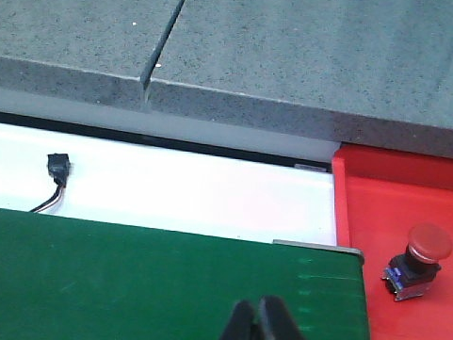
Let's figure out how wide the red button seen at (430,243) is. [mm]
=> Something like 36 mm.
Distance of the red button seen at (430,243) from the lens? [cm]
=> Somewhere near 39.8 cm.
